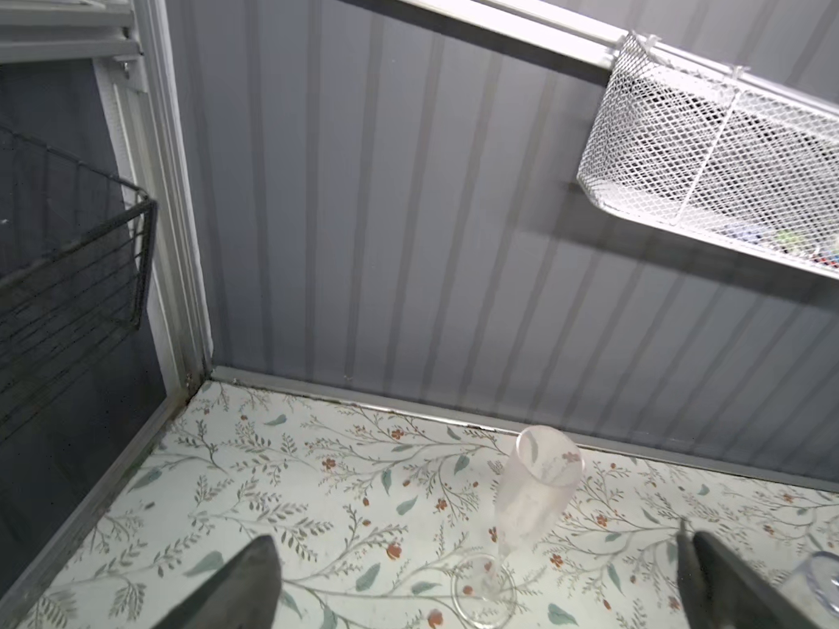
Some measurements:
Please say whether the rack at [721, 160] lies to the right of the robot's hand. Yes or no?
Yes
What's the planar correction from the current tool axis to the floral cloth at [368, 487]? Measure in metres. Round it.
Left by 0.13m and down by 0.29m
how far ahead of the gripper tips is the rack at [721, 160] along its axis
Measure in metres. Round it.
0.27m
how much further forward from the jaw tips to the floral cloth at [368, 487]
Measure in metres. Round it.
0.29m
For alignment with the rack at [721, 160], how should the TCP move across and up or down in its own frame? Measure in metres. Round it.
Right by 0.19m and up by 0.05m
